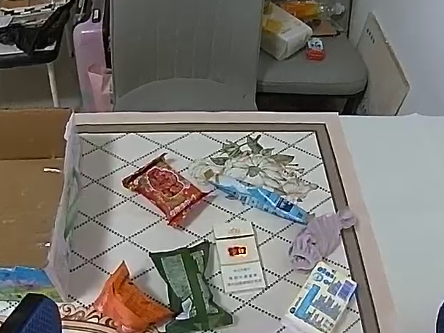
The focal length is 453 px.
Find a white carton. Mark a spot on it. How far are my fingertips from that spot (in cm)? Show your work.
Where the fingertips would meet: at (251, 293), depth ≈ 12.9 cm
White carton: at (241, 259), depth ≈ 61.9 cm
Forward = object depth - fingertip depth = 61.9 - 12.9 = 49.0 cm
Right of the fingertips ≈ -0.9 cm
Down from the fingertips ≈ 8.9 cm
Straight-line distance = √(forward² + right² + down²) = √(49.0² + (-0.9)² + 8.9²) = 49.8 cm
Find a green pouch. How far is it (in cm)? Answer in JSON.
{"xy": [191, 283], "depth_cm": 54.7}
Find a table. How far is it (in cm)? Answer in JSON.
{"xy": [428, 184], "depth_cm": 75.1}
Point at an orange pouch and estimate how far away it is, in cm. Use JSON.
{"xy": [129, 301], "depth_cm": 51.5}
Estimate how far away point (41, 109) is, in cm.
60.2
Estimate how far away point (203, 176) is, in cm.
70.0
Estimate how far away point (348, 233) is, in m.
0.671
